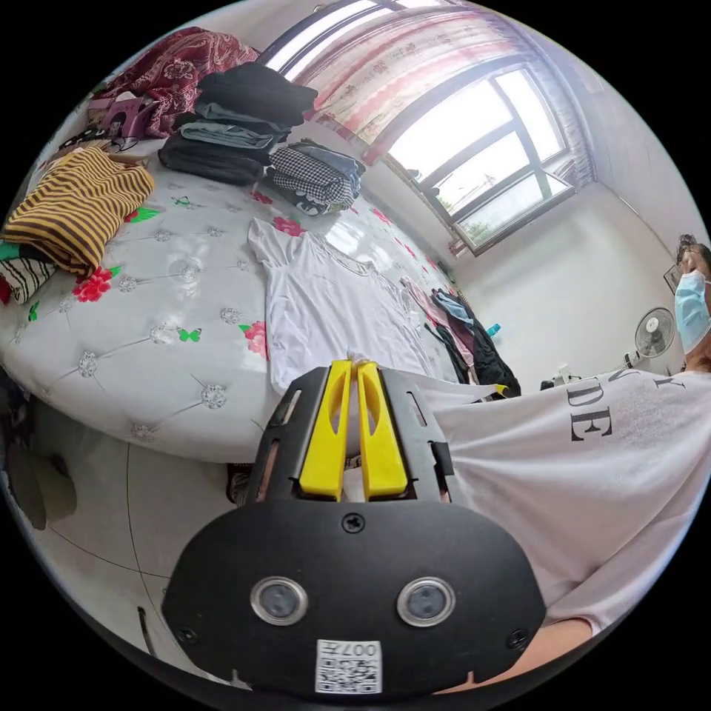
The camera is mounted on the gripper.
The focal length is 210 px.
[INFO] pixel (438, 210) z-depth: 181.7 cm.
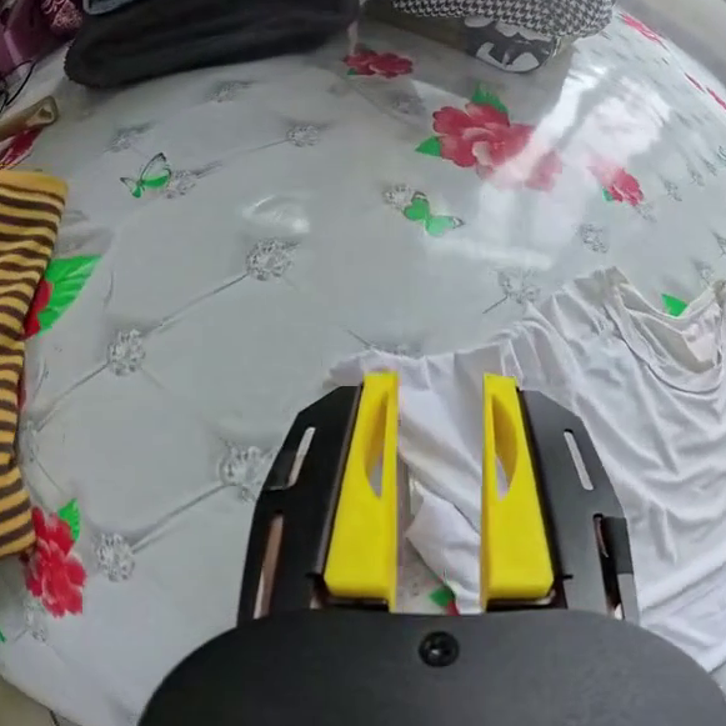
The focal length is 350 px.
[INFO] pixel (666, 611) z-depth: 17.3 cm.
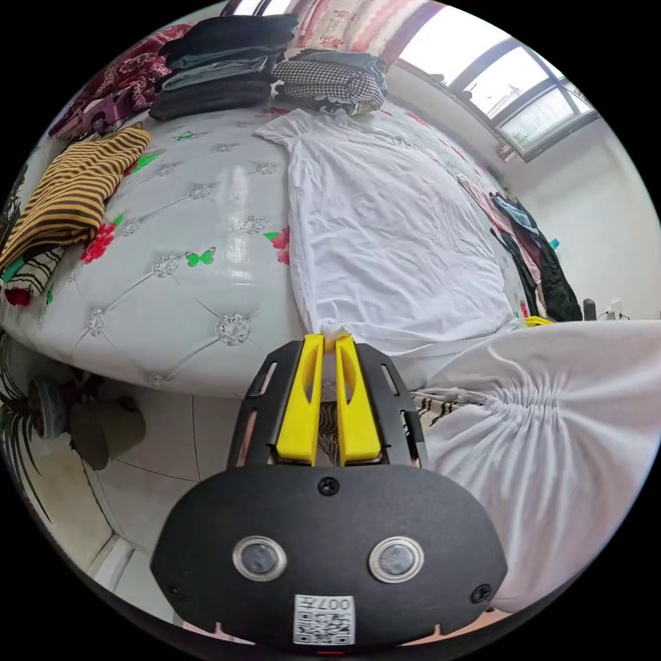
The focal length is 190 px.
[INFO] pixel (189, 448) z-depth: 70.2 cm.
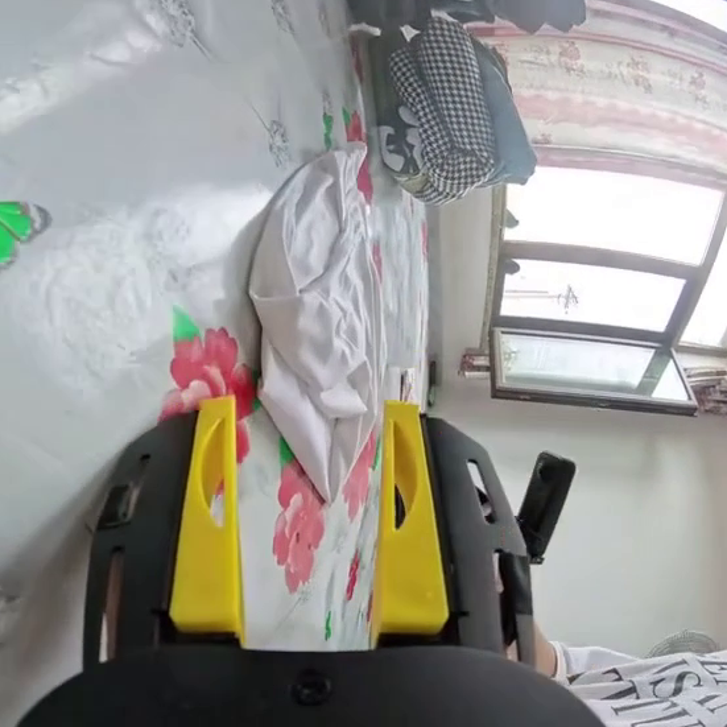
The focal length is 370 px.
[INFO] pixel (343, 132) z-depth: 36.3 cm.
